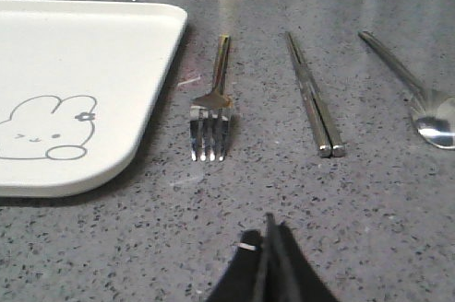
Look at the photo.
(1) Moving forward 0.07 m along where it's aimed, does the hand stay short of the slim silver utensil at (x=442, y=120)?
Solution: Yes
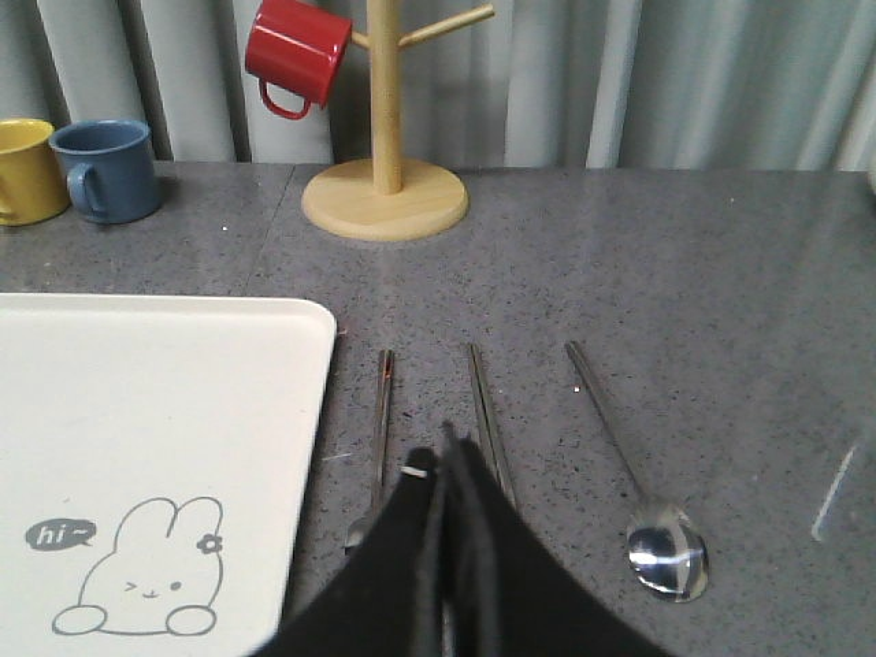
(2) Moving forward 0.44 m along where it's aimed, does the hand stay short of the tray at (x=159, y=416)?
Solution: No
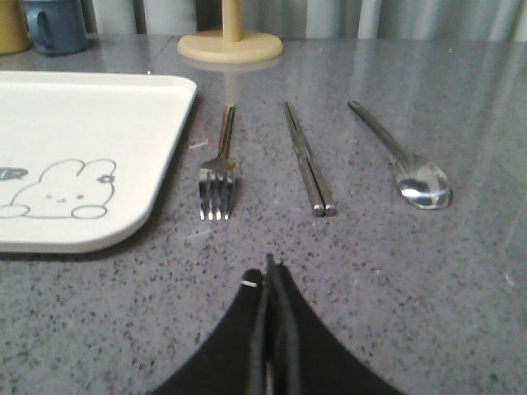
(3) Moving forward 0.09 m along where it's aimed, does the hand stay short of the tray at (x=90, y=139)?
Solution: Yes
